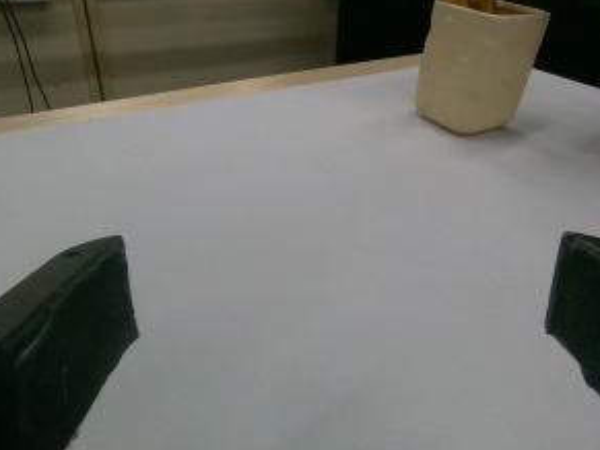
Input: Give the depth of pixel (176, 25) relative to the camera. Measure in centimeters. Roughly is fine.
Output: 146 centimeters
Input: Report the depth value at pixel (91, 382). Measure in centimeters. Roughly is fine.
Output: 8 centimeters
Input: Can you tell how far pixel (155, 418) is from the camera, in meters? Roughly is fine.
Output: 0.18 meters
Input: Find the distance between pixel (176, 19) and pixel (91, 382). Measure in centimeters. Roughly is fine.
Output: 158 centimeters
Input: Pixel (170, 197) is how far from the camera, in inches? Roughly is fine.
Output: 12 inches
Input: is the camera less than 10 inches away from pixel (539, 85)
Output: No
